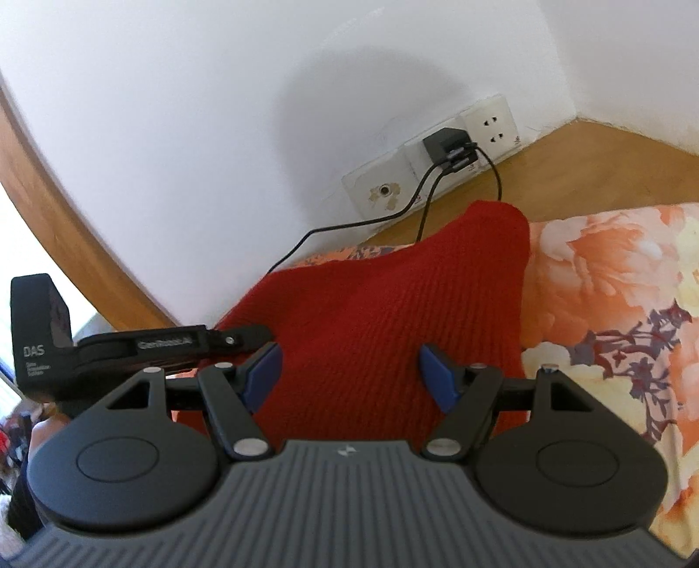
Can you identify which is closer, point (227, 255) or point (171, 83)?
point (171, 83)

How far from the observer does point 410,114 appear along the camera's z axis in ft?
1.251

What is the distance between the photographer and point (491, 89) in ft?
1.234

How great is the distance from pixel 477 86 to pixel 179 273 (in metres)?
0.497

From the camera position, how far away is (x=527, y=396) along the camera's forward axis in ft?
0.265

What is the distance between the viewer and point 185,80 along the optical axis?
30.1cm

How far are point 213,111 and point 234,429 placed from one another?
37.9 cm

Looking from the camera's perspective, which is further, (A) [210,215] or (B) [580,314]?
(A) [210,215]

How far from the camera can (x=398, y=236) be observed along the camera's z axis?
1.377ft

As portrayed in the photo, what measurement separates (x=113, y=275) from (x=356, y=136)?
1.291 feet

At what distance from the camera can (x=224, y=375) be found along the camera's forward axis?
8.8cm

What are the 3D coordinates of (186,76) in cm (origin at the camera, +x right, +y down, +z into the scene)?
(-19.2, -23.6, 29.9)

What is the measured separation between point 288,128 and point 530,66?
0.373 metres

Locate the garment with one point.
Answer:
(393, 314)

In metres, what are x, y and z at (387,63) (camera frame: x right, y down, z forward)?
(0.048, -0.263, 0.342)

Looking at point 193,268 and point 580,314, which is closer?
point 580,314

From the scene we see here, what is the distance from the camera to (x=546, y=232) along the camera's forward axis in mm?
262

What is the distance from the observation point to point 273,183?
0.395m
